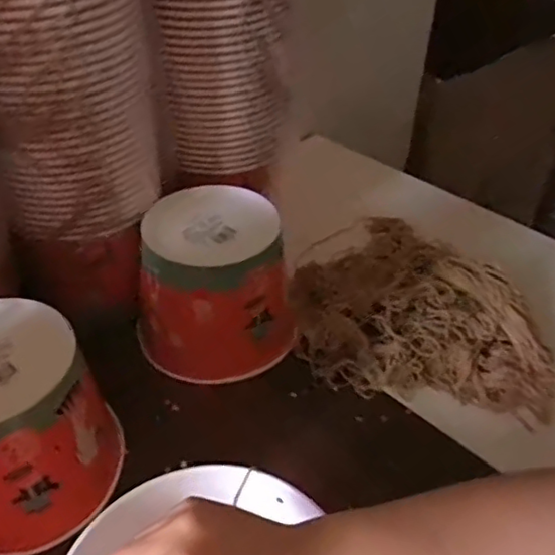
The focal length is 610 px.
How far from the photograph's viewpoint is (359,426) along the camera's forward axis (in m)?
0.580

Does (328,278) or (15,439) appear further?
(328,278)

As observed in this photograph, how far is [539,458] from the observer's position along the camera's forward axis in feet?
1.838

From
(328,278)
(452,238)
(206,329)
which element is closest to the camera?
(206,329)

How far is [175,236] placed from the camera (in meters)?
0.562

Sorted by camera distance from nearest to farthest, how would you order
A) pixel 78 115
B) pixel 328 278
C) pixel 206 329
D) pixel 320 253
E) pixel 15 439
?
pixel 15 439
pixel 78 115
pixel 206 329
pixel 328 278
pixel 320 253

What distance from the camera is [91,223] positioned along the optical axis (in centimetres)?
55.1

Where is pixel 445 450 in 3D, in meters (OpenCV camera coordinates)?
(0.151, 0.156, 0.561)

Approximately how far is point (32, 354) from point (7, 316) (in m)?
0.050

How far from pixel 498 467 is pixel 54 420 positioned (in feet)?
1.274

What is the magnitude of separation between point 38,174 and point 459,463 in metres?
0.445

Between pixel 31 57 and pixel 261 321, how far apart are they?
294 millimetres

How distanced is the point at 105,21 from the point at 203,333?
0.918 ft

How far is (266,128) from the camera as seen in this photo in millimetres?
624

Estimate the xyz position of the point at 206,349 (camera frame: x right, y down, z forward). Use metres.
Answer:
(-0.068, 0.069, 0.586)

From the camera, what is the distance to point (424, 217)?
0.991 metres

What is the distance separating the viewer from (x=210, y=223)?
0.581m

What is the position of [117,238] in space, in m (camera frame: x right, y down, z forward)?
(-0.152, -0.037, 0.574)

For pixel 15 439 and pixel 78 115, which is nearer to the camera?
pixel 15 439

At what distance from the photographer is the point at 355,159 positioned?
3.341 feet

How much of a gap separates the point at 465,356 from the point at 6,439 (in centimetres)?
41.0

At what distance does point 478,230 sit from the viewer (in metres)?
0.933
